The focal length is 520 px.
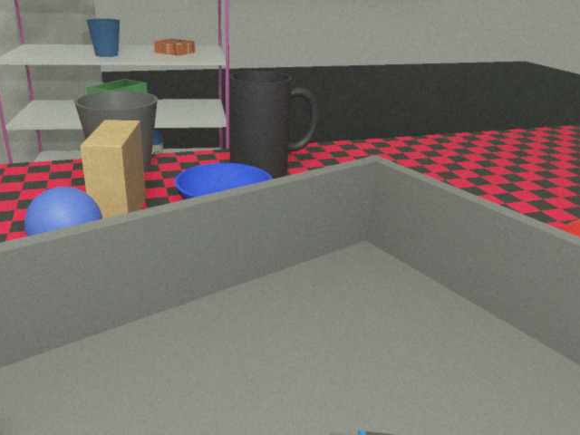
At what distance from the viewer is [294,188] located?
1.226 ft

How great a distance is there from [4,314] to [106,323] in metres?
0.060

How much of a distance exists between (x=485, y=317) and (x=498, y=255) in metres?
0.045

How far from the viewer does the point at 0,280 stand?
26.9cm

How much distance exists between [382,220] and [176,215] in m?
0.180

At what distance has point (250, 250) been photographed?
37.1 centimetres

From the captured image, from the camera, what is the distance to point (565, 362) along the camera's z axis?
1.052 ft

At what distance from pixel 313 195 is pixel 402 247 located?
87 millimetres

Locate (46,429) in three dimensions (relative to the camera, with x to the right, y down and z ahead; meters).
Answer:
(-0.121, 0.105, 0.253)

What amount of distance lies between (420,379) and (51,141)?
1.700 meters

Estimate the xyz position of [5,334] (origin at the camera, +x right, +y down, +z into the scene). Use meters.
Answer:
(-0.158, 0.066, 0.283)

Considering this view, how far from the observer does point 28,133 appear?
5.509 ft

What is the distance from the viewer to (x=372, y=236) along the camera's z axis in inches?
17.31

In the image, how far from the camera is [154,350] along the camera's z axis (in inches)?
12.17

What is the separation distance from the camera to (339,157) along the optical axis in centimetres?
64.7

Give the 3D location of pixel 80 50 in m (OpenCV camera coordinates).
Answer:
(-0.572, -0.456, 1.392)

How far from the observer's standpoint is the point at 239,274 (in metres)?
0.373
